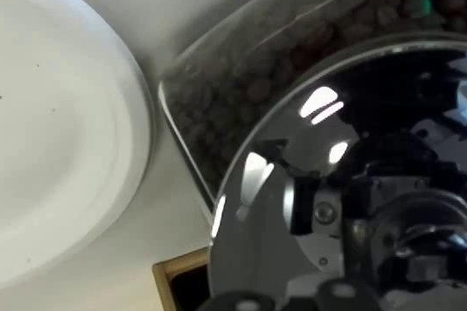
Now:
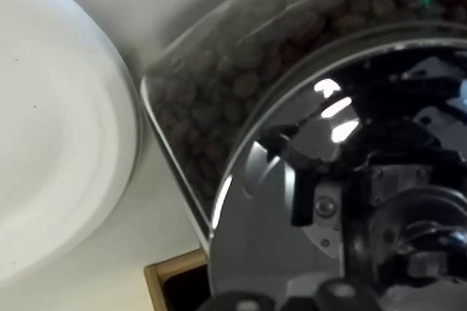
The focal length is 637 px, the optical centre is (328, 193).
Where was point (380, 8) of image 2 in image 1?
[384, 18]
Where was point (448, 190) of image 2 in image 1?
[447, 194]
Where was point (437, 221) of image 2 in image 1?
moved
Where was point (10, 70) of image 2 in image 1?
[32, 75]
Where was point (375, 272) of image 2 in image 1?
moved
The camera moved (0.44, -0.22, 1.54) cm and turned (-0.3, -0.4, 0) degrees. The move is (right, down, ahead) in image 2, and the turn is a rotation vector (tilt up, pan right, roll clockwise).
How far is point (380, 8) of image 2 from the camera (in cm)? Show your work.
In image 1: (384, 18)
Lens distortion: small
Without the rotation = (384, 18) rotated by (0.3, 0.4, 0) degrees = (389, 14)
Disparity in x = 389 - 380 = 9 px, too small to triangulate
Estimated depth: about 21.3 cm
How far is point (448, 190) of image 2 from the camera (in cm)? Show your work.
In image 1: (447, 194)
Lens distortion: small
Without the rotation = (447, 194) rotated by (0.3, 0.4, 0) degrees = (452, 191)
Disparity in x = 452 - 448 = 4 px, too small to triangulate
Estimated depth: about 18.4 cm
